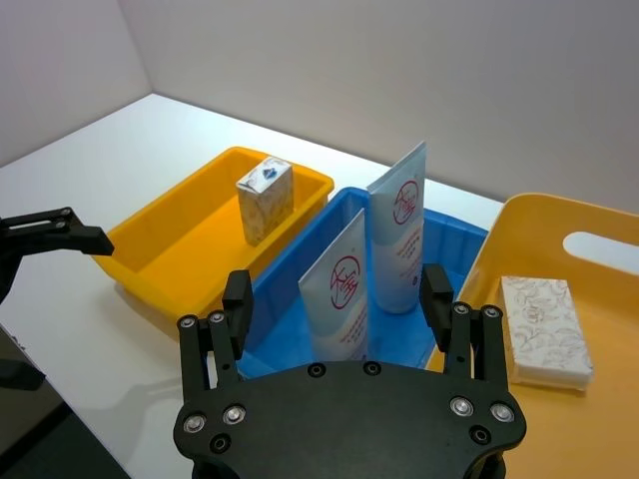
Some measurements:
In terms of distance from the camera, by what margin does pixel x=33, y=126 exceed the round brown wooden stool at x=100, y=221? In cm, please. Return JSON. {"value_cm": null}
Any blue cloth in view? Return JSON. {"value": false}
